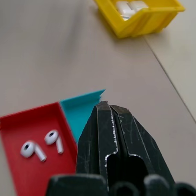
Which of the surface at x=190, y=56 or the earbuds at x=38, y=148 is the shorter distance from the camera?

Going with the earbuds at x=38, y=148.

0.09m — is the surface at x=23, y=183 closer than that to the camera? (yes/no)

No.

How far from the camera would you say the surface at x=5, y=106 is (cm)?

Depth: 21.7cm.

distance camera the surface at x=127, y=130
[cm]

6.8cm from the camera.

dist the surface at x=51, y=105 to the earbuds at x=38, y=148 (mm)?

I'd say 53mm.

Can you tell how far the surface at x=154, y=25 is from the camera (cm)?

37.0cm from the camera.

